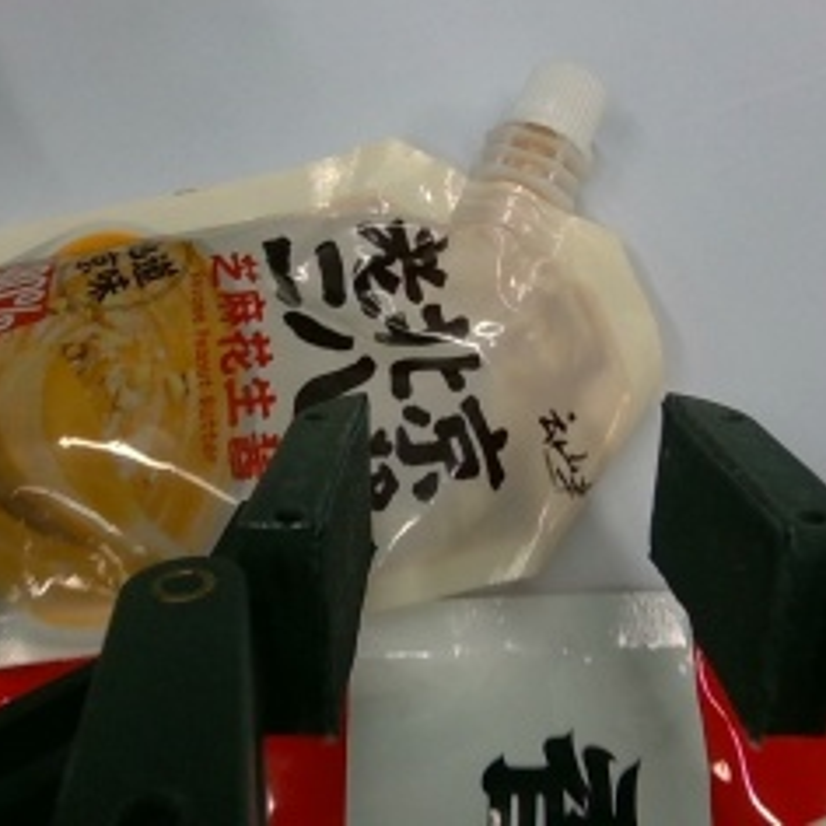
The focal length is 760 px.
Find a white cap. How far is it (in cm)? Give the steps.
Position in the image: (561, 99)
Edge pixels: (530, 85), (596, 118)
Size in the image = sqrt((596 - 530)^2 + (118 - 85)^2) = 74 px
Real size ≈ 1.5 cm
Distance = focal length * real size / size in the image = 760 * 1.5 / 74 = 15.4 cm
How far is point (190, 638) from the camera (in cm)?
6.0
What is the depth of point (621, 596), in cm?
13.0
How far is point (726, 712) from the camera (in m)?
0.123
